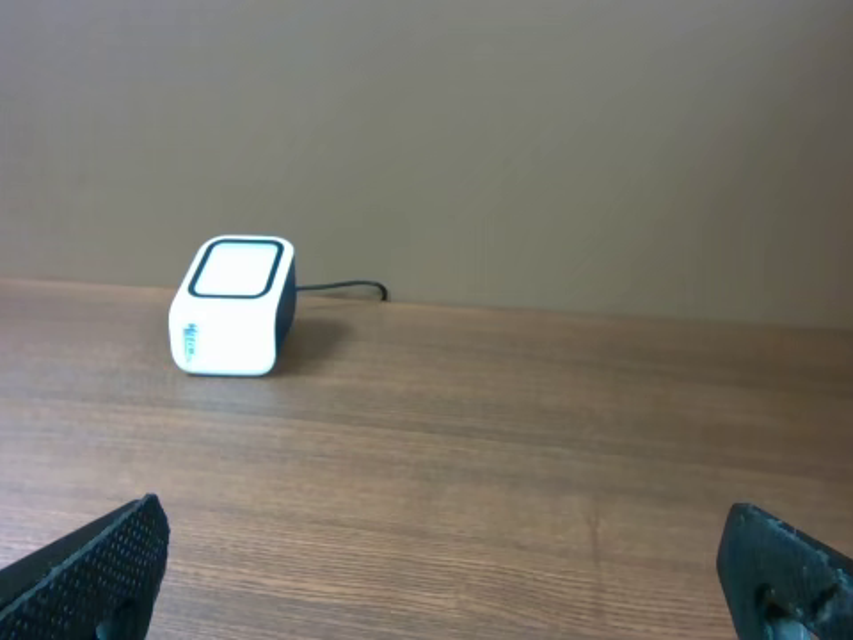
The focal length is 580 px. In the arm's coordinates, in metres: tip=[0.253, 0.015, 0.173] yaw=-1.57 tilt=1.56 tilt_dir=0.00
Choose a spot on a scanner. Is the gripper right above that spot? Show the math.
Scanner: pixel (237, 308)
Spot straight below the gripper: below the picture
Gap right in the picture ≈ -0.167 m
Gap up in the picture ≈ 0.363 m
Picture right, in the arm's axes = (cos(yaw), sin(yaw)) = (cos(-1.57), sin(-1.57)) = (0.001, -1.000)
Picture up, in the arm's axes = (-sin(yaw), cos(yaw)) = (1.000, 0.001)
Move = gap right × picture right + gap up × picture up = -0.167 × (0.001, -1.000) + 0.363 × (1.000, 0.001) = (0.363, 0.167) m
Goal = tip + move = (0.253, 0.015) + (0.363, 0.167) = (0.616, 0.182) m
Distance to move = √(0.363² + 0.167²) = 0.400 m
Lined up (within 0.02 m)? 0.400 ≥ 0.02, so no
